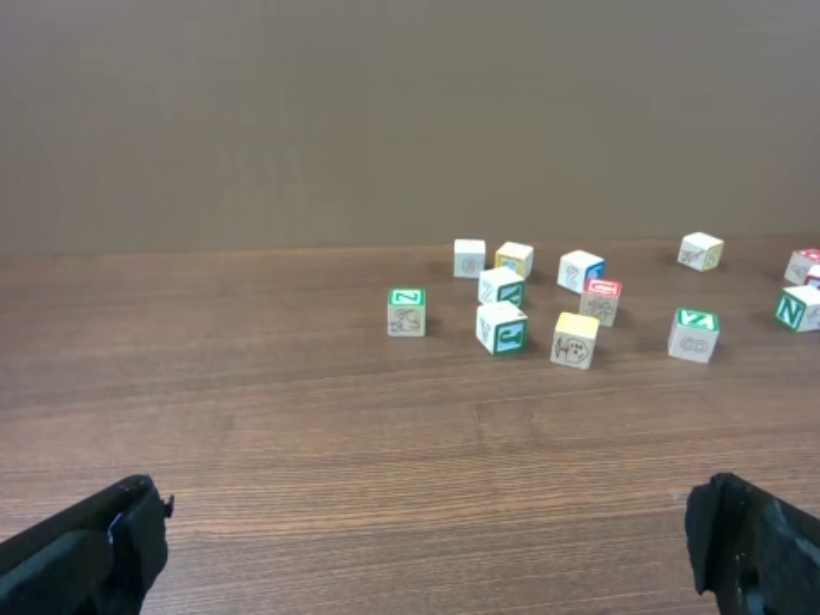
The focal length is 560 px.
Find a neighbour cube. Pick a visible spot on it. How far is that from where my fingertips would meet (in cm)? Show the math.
Where the fingertips would meet: at (428, 505), depth ≈ 9.5 cm
Neighbour cube: at (694, 332), depth ≈ 42.8 cm
Ahead = object depth - fingertip depth = 42.8 - 9.5 = 33.3 cm
Right of the fingertips ≈ 20.3 cm
Down from the fingertips ≈ -1.6 cm
Distance = √(ahead² + right² + down²) = √(33.3² + 20.3² + (-1.6)²) = 39.0 cm
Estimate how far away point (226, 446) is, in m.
0.347
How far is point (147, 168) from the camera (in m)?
0.562
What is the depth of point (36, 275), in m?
0.550
